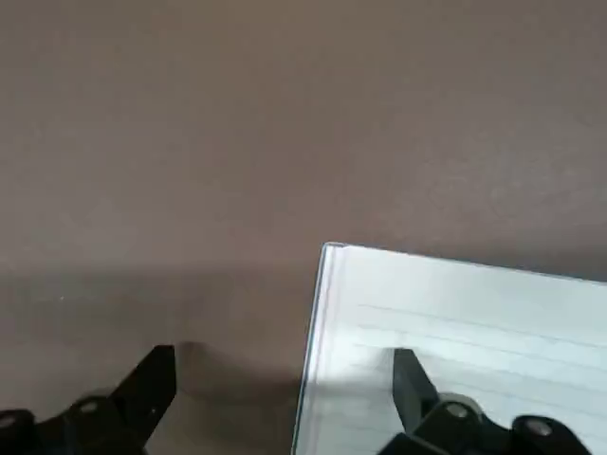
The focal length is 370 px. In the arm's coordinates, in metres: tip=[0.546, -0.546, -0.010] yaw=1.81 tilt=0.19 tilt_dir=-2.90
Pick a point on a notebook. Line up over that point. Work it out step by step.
Notebook: at (513, 340)
Where the gripper would land: (285, 351)
Offset right in the picture ≈ 0.088 m
Offset up in the picture ≈ 0.009 m
Picture right, in the arm's axes = (cos(yaw), sin(yaw)) = (cos(1.81), sin(1.81)) = (-0.237, 0.972)
Picture up, in the arm's axes = (-sin(yaw), cos(yaw)) = (-0.972, -0.237)
Move = offset right × picture right + offset up × picture up = 0.088 × (-0.237, 0.972) + 0.009 × (-0.972, -0.237) = (-0.030, 0.083) m
Goal = tip + move = (0.546, -0.546) + (-0.030, 0.083) = (0.516, -0.463) m
Distance to move = √((-0.030)² + 0.083²) = 0.088 m
Lined up already (within 0.02 m)? 0.088 ≥ 0.02, so no
